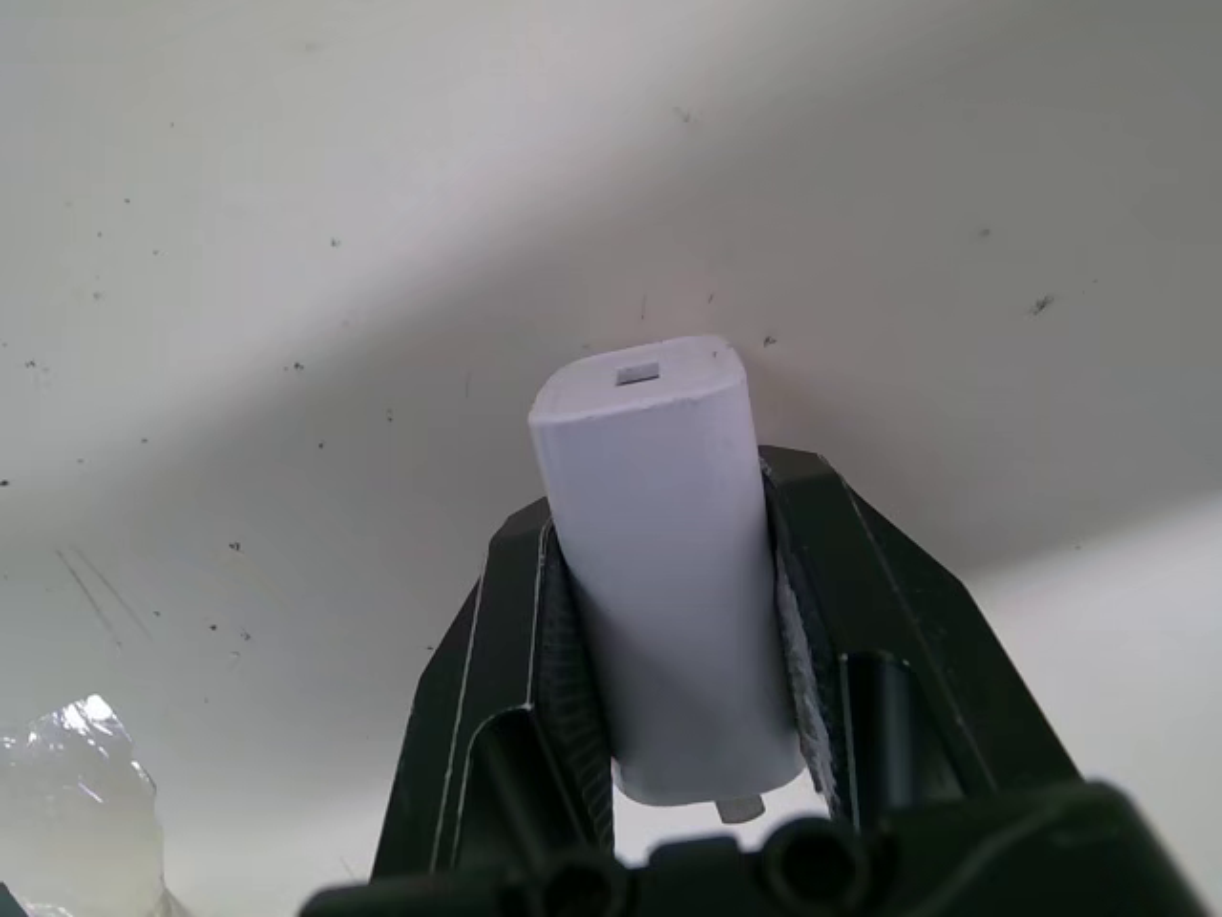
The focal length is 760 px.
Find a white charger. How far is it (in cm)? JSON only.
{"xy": [659, 574], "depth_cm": 7.5}
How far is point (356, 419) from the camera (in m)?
0.11
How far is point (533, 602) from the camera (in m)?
0.07
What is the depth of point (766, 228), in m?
0.09
